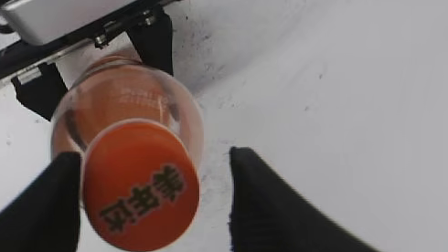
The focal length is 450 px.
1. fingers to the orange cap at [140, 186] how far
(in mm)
12 millimetres in a straight line.
